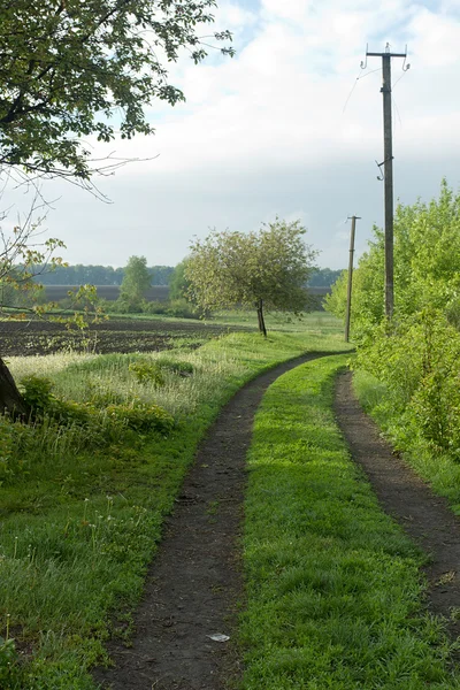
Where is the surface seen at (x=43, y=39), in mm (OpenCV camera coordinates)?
(-2987, -4880, 9633)

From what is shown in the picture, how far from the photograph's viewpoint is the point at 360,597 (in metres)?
5.60

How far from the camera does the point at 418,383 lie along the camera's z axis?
13.0 m

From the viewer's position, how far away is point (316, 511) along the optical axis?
7.85m

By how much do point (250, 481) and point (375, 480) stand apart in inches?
85.1

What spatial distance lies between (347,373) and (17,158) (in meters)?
18.4

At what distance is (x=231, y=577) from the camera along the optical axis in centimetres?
639

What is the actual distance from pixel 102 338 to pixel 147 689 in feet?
114

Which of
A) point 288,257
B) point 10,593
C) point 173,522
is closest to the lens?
point 10,593

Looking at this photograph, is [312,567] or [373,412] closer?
[312,567]

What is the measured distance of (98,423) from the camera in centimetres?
1129

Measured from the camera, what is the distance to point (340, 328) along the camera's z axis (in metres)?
76.1

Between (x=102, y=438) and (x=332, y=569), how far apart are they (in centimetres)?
592

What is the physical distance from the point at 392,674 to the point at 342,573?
1544mm

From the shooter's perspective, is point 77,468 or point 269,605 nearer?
point 269,605

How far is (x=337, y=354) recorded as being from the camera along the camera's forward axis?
35.7 meters

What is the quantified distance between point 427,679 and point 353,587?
51.9 inches

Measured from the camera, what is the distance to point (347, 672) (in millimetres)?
4523

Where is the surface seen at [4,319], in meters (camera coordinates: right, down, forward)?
(-4.01, -0.46, 10.70)

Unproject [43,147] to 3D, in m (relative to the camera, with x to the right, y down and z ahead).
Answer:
(-3.14, -3.32, 10.14)

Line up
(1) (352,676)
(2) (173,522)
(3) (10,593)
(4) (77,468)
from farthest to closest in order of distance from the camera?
(4) (77,468)
(2) (173,522)
(3) (10,593)
(1) (352,676)

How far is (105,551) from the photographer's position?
21.6 ft

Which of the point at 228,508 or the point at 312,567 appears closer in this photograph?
the point at 312,567
